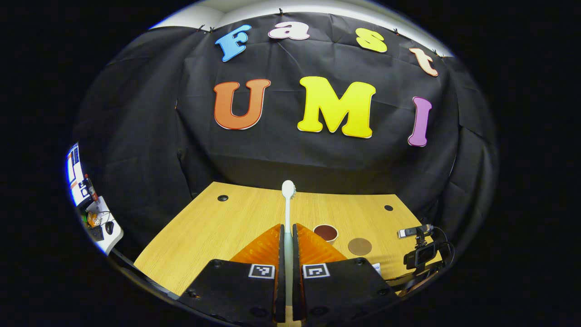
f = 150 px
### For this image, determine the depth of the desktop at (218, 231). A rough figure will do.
15in

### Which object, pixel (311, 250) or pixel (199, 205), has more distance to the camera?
pixel (199, 205)

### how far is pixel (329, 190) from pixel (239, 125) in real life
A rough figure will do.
21in

